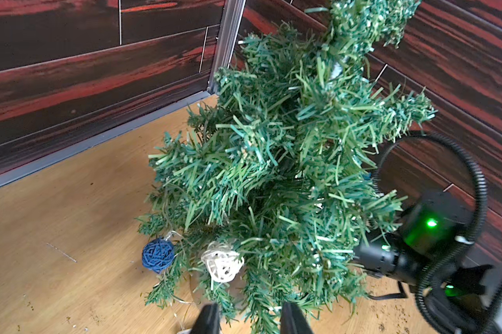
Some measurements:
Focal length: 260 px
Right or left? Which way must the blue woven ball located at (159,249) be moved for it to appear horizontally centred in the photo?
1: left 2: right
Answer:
2
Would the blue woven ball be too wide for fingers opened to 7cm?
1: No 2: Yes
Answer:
1
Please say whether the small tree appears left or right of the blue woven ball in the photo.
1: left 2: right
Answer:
2
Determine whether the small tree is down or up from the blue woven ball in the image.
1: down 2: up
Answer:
2
